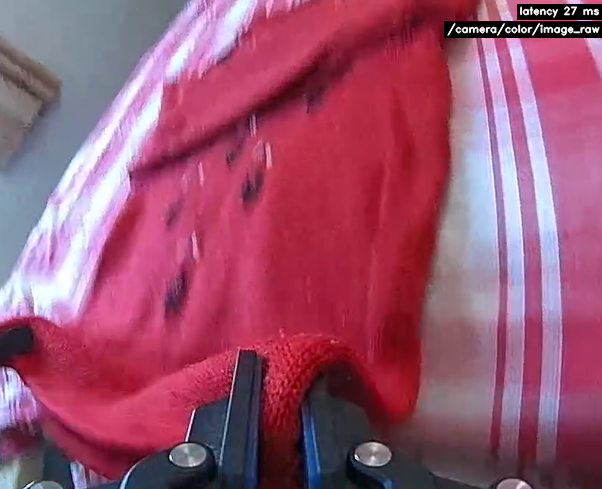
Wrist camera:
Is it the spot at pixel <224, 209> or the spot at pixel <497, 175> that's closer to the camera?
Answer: The spot at pixel <497, 175> is closest.
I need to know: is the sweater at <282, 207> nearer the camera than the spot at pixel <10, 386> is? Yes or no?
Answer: Yes.
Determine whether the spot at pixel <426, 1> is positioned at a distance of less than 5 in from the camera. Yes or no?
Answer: No.
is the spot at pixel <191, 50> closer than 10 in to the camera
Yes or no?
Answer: No.
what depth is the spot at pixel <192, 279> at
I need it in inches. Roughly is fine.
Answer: 12 in, roughly.
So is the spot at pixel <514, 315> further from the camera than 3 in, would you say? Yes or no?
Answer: Yes.
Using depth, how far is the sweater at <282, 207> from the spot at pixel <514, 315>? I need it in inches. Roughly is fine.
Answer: Somewhere around 6 in.
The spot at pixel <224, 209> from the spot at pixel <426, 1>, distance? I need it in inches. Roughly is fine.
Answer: About 8 in, straight-line.
